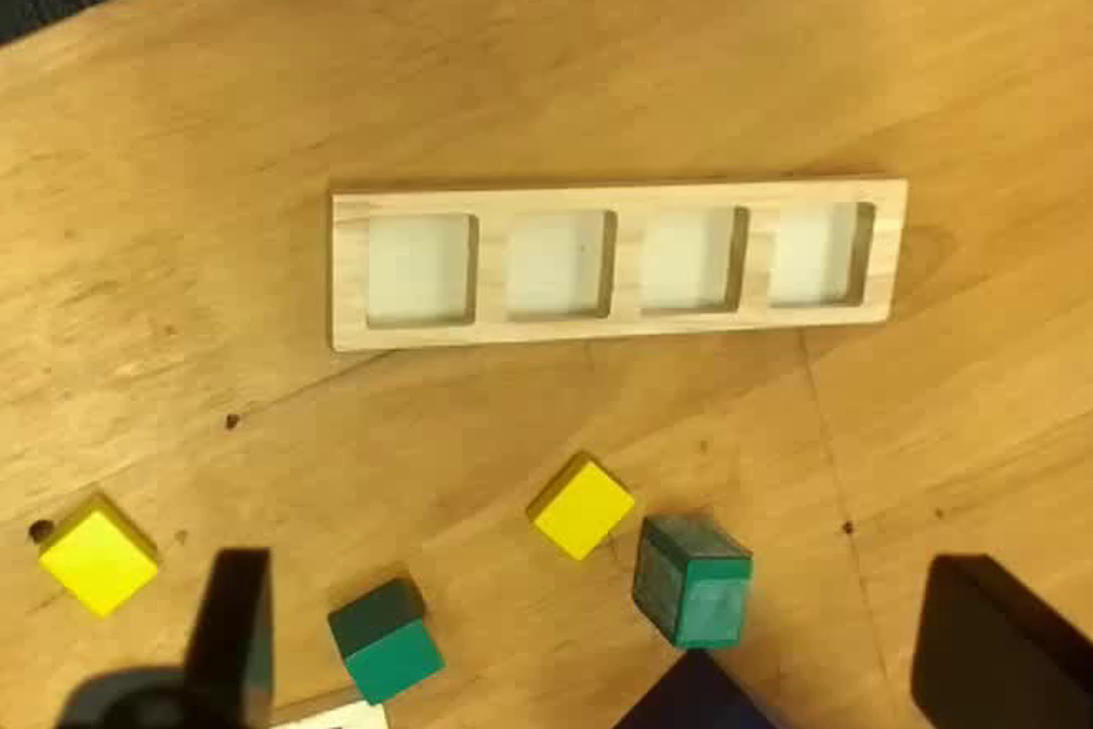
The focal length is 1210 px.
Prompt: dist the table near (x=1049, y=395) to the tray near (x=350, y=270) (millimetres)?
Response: Estimated: 301 mm.

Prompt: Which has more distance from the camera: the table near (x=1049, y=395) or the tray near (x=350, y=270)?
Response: I think the table.

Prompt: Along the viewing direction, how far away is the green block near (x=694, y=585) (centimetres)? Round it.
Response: Looks like 44 cm.

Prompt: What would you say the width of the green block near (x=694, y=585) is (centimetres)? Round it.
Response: 4 cm, roughly.

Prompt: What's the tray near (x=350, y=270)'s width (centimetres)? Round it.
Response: 5 cm or so.

